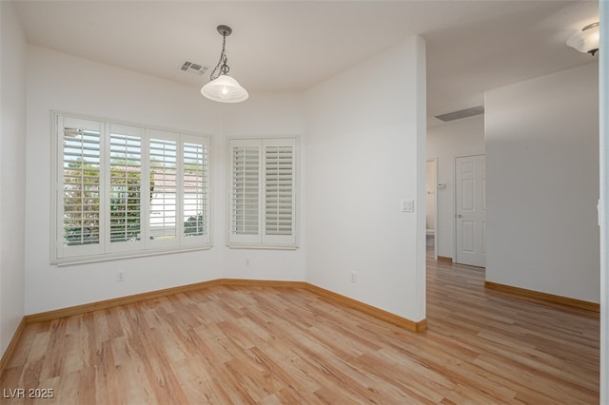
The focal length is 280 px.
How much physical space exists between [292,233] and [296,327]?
158cm

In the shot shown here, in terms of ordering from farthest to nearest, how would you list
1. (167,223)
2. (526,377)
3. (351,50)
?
(167,223)
(351,50)
(526,377)

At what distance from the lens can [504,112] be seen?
416cm

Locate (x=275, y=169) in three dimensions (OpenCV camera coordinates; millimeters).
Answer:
(-444, -502, 4273)

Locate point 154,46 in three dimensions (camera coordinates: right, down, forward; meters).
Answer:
(-1.63, -1.70, 3.04)

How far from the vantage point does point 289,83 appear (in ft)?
13.2

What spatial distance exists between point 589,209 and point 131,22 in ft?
18.1

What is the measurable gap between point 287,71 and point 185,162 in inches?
75.3

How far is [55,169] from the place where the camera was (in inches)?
122

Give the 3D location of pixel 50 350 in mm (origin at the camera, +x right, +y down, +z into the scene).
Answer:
(-2232, 1302, 2459)

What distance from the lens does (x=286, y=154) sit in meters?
4.27

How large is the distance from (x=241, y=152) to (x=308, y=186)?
3.87 feet

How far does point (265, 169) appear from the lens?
4.29 metres

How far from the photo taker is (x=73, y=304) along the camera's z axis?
10.5ft

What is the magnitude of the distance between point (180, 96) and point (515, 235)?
17.1ft

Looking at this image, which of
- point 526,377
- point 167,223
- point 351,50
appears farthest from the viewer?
point 167,223

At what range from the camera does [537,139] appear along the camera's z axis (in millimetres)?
3857

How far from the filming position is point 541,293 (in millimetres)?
3750

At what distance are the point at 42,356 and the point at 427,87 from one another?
5.38 m

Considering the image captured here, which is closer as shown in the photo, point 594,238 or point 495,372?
point 495,372

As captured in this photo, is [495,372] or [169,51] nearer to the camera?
[495,372]

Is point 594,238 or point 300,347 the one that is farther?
point 594,238

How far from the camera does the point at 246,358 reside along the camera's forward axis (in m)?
2.33
